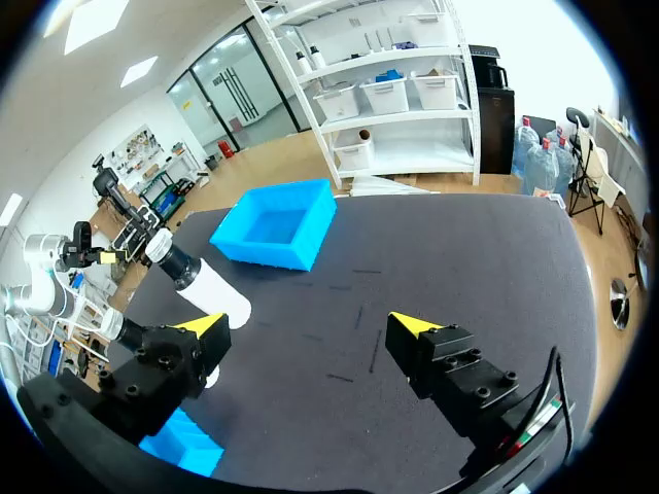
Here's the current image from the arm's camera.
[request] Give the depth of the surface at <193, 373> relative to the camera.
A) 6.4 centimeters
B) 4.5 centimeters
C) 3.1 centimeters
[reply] A) 6.4 centimeters
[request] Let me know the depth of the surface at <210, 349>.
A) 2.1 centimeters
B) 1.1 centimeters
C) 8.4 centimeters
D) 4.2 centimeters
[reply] C) 8.4 centimeters
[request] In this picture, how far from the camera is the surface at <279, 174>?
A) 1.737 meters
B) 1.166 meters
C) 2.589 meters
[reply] C) 2.589 meters
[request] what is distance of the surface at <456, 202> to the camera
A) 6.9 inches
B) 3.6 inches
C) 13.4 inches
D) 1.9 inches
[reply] C) 13.4 inches
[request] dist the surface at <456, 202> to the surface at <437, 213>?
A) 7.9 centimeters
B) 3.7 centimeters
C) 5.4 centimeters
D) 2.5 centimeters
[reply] C) 5.4 centimeters
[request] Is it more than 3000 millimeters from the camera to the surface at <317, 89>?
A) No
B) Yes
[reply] A) No
